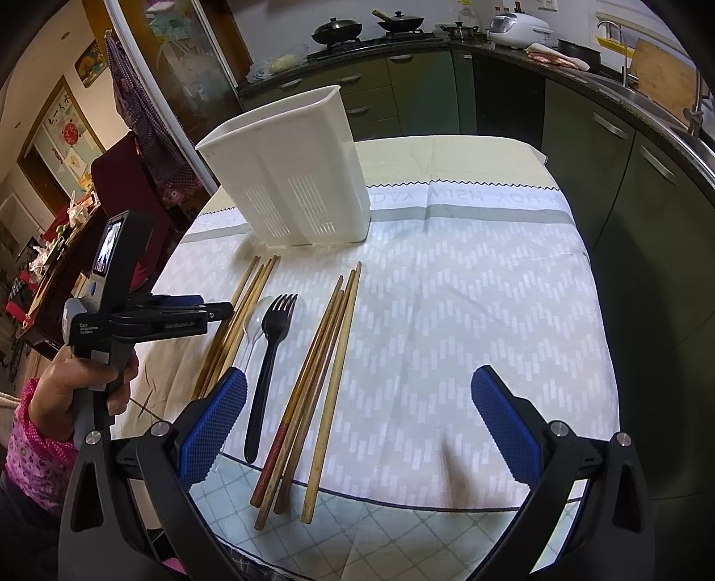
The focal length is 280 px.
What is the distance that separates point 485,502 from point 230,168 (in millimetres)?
340

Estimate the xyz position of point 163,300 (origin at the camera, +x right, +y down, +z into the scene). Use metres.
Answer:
(-0.204, 0.005, 0.243)

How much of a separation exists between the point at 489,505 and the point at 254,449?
0.184 meters

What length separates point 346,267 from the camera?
10.83 inches

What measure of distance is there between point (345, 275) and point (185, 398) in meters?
0.213

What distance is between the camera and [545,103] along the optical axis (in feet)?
1.875

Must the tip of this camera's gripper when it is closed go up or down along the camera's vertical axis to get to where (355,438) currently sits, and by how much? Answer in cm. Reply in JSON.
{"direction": "down", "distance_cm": 6.7}

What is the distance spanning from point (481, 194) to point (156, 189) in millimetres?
1444

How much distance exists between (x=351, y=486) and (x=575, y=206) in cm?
95.8

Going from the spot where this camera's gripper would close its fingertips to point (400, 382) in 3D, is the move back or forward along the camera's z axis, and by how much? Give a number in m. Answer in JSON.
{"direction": "forward", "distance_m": 0.068}

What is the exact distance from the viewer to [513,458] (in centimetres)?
6.8

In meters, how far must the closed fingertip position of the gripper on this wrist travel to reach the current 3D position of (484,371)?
0.059

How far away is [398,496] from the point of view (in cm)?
14.9

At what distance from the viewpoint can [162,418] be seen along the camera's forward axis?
8.88 inches

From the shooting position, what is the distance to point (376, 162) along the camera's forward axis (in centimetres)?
38.0

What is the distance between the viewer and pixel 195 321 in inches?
7.84

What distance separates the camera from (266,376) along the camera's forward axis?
0.225 meters

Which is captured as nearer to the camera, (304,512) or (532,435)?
(532,435)

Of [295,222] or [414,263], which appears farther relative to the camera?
[295,222]

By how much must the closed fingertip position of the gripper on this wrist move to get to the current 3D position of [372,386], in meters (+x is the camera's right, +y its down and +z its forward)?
(0.012, 0.032, 0.072)

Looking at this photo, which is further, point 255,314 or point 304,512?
point 255,314

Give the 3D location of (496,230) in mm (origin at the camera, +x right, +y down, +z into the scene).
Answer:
(145, -67, 253)

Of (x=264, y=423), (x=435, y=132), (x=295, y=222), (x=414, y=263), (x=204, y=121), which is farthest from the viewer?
(x=435, y=132)

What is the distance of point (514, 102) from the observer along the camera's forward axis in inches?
29.73

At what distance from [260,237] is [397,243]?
16.1 centimetres

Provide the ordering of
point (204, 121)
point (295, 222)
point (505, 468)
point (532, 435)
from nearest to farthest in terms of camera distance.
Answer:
point (532, 435) < point (505, 468) < point (295, 222) < point (204, 121)

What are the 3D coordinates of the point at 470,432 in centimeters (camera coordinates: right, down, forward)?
(8.0, 9.5, 16.2)
